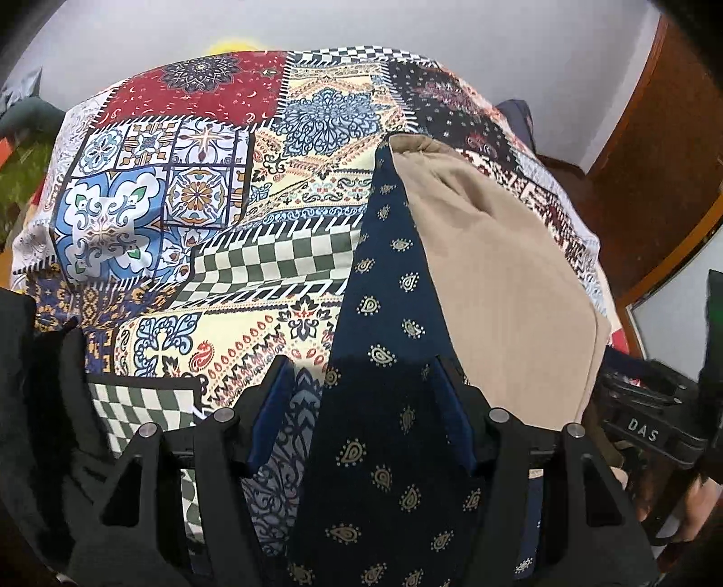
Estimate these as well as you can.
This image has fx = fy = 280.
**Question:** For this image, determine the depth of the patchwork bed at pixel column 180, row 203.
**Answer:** Roughly 209 mm from the viewpoint.

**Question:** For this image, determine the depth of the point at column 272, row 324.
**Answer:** Roughly 132 mm from the viewpoint.

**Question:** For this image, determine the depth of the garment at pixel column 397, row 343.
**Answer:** Roughly 120 mm from the viewpoint.

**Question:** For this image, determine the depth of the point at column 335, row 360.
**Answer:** Roughly 114 mm from the viewpoint.

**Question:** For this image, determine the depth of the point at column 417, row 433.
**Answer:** Roughly 102 mm from the viewpoint.

